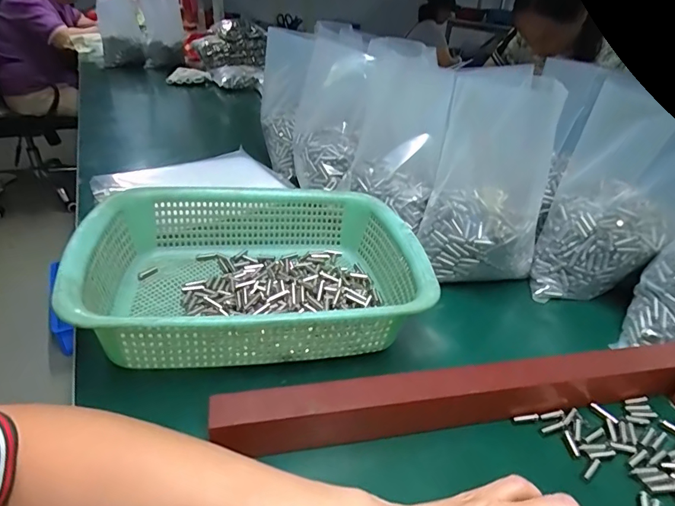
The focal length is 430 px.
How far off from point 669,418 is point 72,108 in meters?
2.098

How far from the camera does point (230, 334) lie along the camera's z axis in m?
0.322

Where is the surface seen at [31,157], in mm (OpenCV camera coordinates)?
(-1376, -428, 1940)

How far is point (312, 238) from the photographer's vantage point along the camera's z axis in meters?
0.518

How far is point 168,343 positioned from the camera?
1.036ft

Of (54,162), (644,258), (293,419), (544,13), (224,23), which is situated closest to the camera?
(293,419)

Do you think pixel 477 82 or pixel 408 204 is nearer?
pixel 477 82

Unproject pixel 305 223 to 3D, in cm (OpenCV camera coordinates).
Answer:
(-3.8, -3.5, 50.9)

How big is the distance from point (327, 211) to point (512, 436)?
297mm

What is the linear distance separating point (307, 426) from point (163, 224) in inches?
11.37

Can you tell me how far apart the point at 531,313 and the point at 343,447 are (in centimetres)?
31.6

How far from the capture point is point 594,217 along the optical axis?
452 mm

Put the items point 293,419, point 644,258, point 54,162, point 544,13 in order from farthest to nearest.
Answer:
1. point 54,162
2. point 544,13
3. point 644,258
4. point 293,419

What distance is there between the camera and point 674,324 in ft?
1.297

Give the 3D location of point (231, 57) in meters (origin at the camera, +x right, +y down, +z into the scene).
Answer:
(-0.322, -0.596, 1.314)

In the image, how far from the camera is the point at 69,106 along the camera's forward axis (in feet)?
5.850

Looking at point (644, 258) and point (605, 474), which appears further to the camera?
point (644, 258)

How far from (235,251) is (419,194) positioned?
0.233 m

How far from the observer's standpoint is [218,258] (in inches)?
18.89

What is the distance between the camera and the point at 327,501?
22.5 centimetres

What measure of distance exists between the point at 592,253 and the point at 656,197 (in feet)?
0.256

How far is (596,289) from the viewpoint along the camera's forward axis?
18.72 inches

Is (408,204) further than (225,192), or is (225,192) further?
(408,204)
